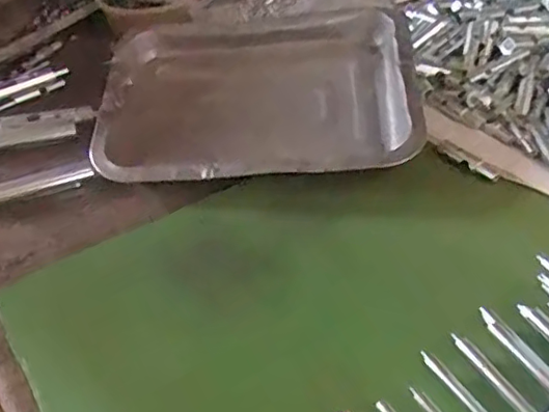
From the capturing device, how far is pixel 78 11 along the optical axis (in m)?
0.641

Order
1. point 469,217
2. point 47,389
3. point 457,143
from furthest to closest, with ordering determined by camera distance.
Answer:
1. point 457,143
2. point 469,217
3. point 47,389

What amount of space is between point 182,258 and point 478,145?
9.81 inches

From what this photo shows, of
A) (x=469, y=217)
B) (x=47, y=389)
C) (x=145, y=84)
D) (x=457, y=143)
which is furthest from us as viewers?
(x=145, y=84)

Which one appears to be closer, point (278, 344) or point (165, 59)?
point (278, 344)

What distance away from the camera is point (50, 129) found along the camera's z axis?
0.523 meters

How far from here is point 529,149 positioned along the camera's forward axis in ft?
1.590

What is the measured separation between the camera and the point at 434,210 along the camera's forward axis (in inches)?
17.31

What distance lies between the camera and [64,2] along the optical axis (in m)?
0.637

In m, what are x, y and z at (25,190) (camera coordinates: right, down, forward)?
(-0.197, -0.012, 0.471)

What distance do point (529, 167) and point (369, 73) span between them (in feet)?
0.497

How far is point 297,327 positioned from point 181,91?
25.3cm

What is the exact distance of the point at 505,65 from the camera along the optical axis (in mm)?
529

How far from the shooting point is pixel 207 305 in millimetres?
380

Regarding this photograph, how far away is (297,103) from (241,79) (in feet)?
0.190

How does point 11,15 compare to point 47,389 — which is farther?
point 11,15

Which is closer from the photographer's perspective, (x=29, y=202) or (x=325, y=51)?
(x=29, y=202)

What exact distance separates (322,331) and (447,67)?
0.292m

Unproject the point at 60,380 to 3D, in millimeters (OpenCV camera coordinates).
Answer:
(-126, 103, 349)

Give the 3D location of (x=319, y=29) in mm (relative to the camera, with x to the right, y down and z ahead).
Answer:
(40, -159, 557)

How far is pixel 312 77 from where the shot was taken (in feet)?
1.763

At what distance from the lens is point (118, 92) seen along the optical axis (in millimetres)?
523

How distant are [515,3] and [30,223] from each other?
18.48 inches
